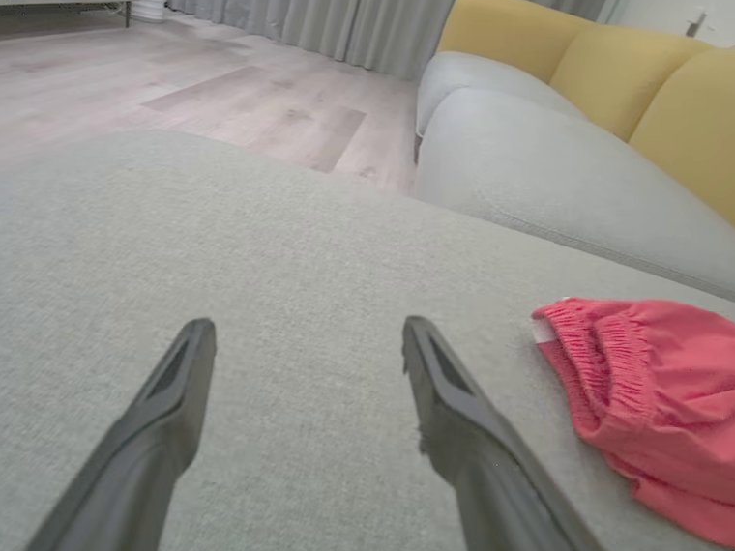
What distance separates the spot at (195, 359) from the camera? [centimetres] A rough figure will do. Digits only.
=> 9
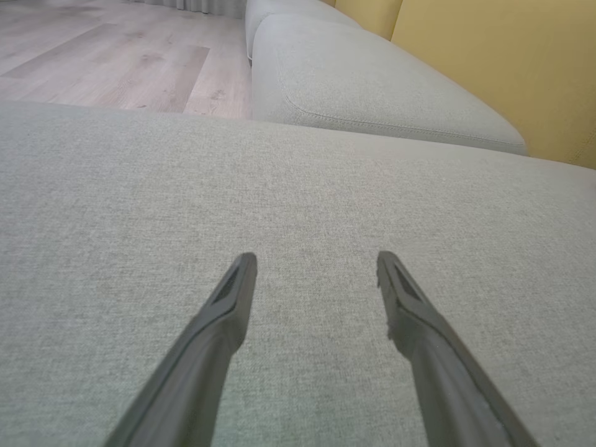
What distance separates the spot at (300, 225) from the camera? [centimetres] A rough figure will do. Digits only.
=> 20
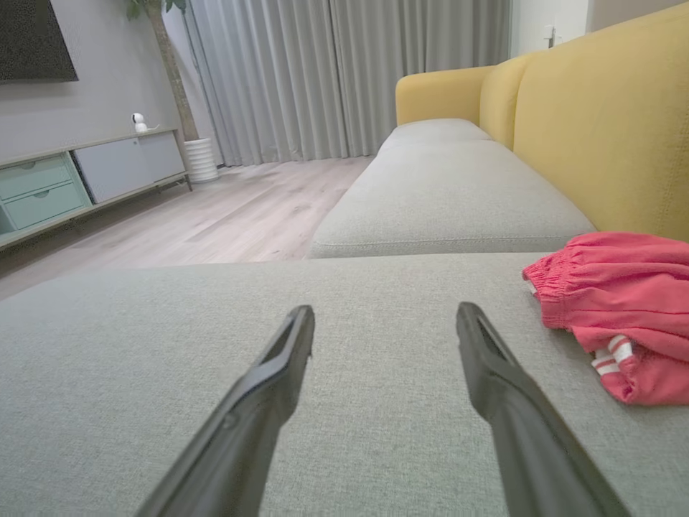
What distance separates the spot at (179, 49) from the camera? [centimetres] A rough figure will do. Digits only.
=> 366
